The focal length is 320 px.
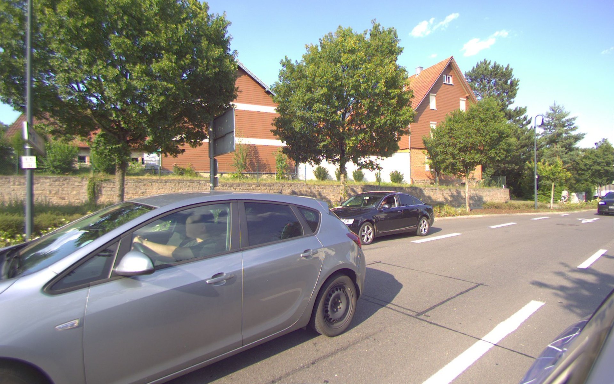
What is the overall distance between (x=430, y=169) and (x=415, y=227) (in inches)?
922

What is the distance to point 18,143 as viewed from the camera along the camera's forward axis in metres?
17.1

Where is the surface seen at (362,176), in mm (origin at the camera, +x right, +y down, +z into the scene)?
(5301, -989, 28088)

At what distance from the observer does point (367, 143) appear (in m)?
17.9

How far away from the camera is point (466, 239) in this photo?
9.50m

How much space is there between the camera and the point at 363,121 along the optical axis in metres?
14.6

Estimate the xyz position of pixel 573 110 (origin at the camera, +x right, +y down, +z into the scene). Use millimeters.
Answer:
(32133, -8868, 37742)

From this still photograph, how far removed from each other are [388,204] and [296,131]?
5.64m

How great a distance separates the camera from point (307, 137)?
45.4ft

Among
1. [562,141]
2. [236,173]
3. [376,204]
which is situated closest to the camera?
[376,204]

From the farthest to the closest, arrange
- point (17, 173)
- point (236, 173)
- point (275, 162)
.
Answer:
point (275, 162), point (236, 173), point (17, 173)

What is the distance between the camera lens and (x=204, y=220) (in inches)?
109

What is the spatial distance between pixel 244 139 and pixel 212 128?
12.9 meters

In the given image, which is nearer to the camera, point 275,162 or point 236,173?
point 236,173

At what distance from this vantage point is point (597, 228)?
12.7 m

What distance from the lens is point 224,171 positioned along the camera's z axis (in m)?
23.7

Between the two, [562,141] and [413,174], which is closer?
[413,174]

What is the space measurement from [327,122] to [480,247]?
30.4ft

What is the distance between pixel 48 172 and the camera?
58.6ft

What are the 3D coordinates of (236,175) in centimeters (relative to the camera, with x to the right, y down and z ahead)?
(-498, -93, 2374)

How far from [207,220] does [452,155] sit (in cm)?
2003

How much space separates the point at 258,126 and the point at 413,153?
15.3m

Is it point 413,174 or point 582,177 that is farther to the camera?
point 582,177
